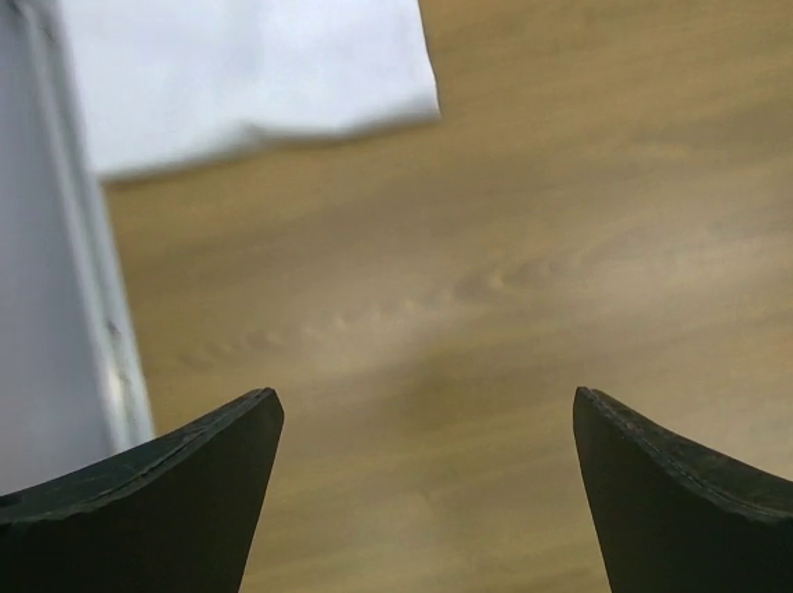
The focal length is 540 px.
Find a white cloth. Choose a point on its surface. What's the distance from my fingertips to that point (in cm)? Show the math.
Where the fingertips would meet: pixel (425, 398), depth ≈ 14.9 cm
White cloth: pixel (186, 82), depth ≈ 37.5 cm
Forward = object depth - fingertip depth = 37.5 - 14.9 = 22.6 cm
Right of the fingertips ≈ -17.6 cm
Down from the fingertips ≈ -19.6 cm
Distance = sqrt(forward^2 + right^2 + down^2) = sqrt(22.6^2 + (-17.6)^2 + (-19.6)^2) = 34.7 cm
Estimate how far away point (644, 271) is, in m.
0.39
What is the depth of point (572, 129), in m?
0.39
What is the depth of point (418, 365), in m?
0.38
